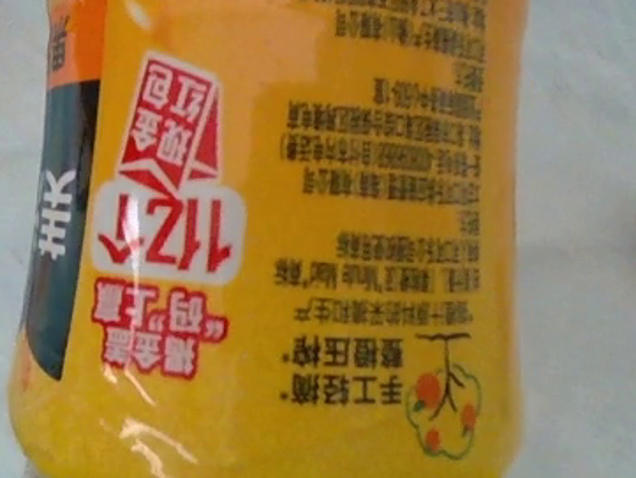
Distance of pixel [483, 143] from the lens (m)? 0.064 meters.
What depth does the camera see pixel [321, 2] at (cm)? 5.5 centimeters.
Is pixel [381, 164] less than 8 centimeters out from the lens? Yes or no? Yes.
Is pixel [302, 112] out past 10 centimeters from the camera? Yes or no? No.
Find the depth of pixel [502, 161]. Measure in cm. 6.8 centimeters.
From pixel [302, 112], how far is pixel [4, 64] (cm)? 53.3 centimeters.
